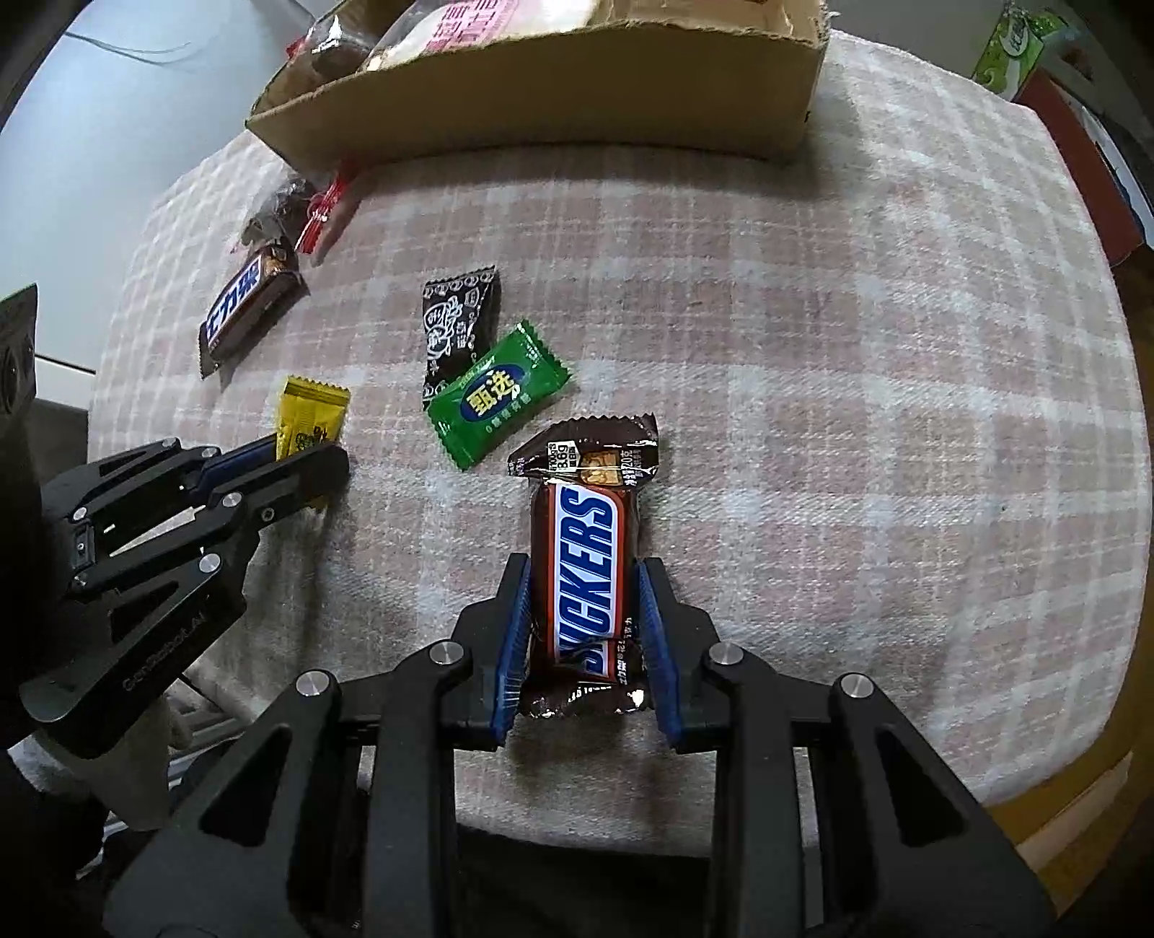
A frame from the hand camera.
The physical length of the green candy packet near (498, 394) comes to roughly 0.046 m.
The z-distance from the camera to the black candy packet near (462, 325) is 0.140 m.
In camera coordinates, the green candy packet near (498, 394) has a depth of 0.134 m.
